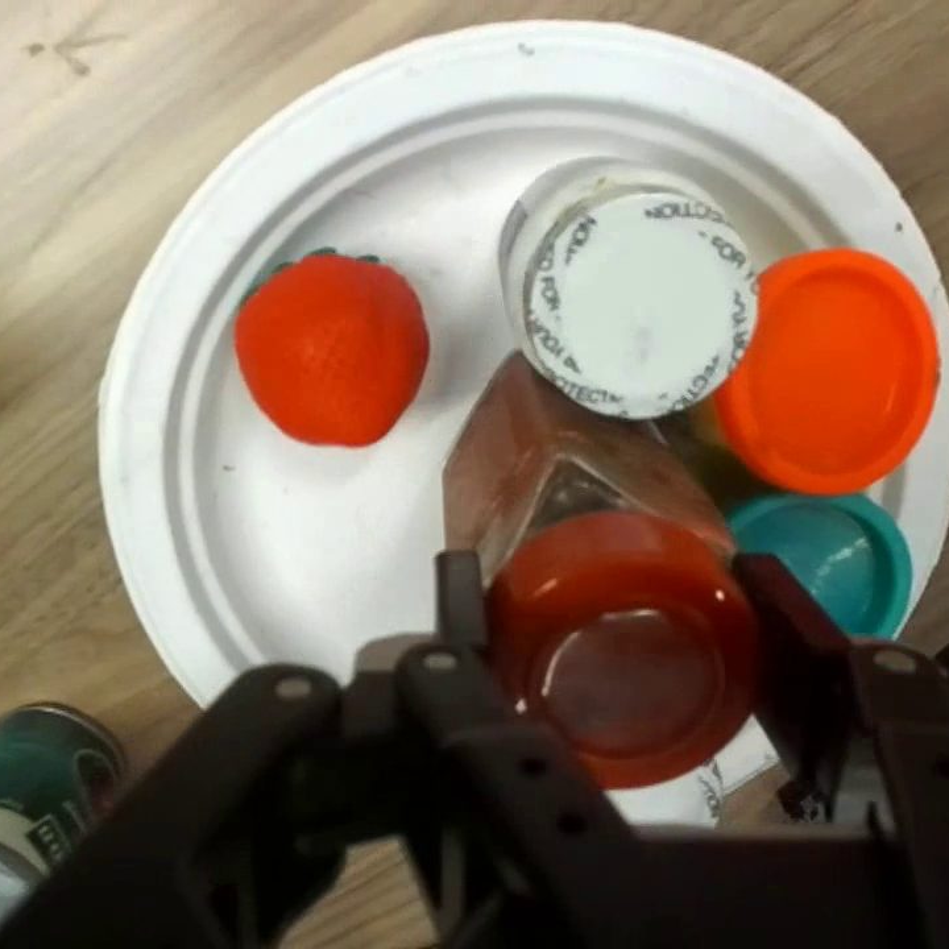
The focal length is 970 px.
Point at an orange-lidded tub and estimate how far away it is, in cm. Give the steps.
Location: (829, 373)
Edges: (791, 489), (879, 256)
Apparent size = sqrt((879 - 791)^2 + (489 - 256)^2) = 249 px
True size ≈ 5.0 cm
Distance from the camera = focal length * true size / apparent size = 970 * 5.0 / 249 = 19.5 cm
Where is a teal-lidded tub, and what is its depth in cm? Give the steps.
Location: (820, 562)
Edges: (769, 496), (908, 605)
Apparent size = sqrt((908 - 769)^2 + (605 - 496)^2) = 177 px
True size ≈ 4.2 cm
Distance from the camera = focal length * true size / apparent size = 970 * 4.2 / 177 = 23.0 cm
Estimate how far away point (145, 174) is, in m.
0.241
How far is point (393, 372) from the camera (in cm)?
21.9
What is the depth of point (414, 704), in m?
0.117
